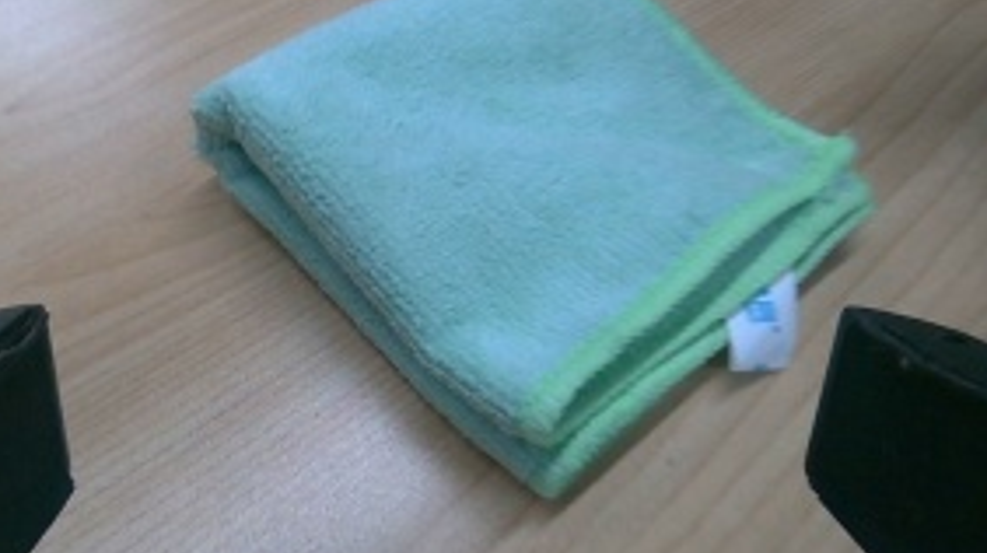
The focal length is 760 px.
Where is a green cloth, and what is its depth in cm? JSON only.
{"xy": [530, 183], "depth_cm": 16.8}
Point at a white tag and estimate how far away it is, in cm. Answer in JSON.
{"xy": [761, 327], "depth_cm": 16.8}
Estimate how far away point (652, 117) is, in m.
0.189
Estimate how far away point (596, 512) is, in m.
0.158
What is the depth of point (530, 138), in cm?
17.6
